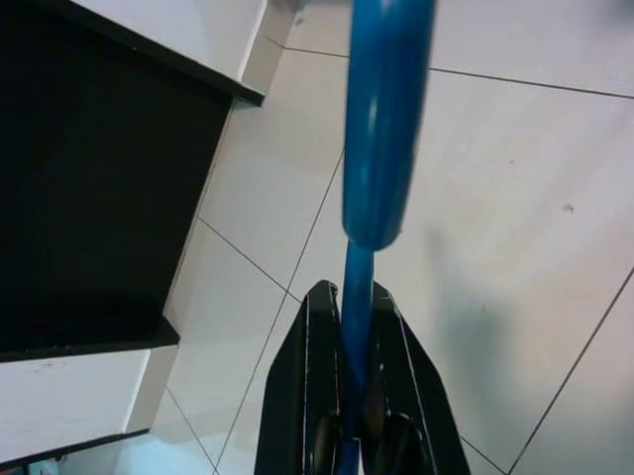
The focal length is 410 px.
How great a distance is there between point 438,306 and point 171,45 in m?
0.802

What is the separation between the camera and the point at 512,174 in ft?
2.145

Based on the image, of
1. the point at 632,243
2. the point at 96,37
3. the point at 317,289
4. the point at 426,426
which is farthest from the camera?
the point at 96,37

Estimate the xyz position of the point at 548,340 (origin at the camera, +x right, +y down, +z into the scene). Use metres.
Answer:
(0.344, 0.154, 0.592)

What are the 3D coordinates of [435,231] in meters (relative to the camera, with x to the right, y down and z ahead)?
(0.216, -0.010, 0.732)

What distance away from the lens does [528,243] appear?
62.6 cm

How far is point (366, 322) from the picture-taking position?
0.269 feet

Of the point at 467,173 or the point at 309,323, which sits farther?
the point at 467,173

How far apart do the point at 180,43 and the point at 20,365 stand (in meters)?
0.901

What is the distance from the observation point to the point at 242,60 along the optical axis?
102.3cm

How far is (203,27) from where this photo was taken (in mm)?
935

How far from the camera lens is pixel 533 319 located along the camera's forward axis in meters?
0.609

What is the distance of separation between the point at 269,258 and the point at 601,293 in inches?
27.05

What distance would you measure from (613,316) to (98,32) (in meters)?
1.043

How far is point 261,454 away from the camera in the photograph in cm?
6.4

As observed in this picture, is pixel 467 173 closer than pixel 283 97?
Yes

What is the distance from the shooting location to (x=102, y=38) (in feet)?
2.858

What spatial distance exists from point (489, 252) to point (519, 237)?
0.052 m

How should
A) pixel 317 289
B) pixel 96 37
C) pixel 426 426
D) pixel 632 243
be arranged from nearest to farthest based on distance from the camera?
pixel 426 426 → pixel 317 289 → pixel 632 243 → pixel 96 37

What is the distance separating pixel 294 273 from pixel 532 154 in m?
0.549

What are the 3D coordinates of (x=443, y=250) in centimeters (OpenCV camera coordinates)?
(22.6, 2.5, 71.7)

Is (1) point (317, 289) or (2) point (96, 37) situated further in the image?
(2) point (96, 37)

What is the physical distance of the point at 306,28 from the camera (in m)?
1.023
